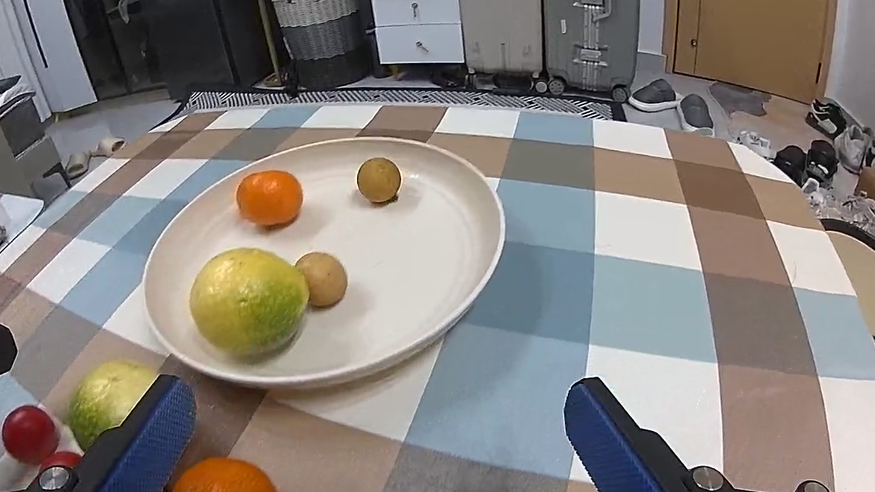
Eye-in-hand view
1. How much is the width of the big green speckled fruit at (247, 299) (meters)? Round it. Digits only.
0.05
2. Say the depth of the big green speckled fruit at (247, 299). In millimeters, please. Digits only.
182
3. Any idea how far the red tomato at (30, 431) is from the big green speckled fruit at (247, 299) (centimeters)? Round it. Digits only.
13
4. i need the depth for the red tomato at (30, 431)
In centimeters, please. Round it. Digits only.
16
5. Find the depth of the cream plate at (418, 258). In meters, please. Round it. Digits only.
0.25
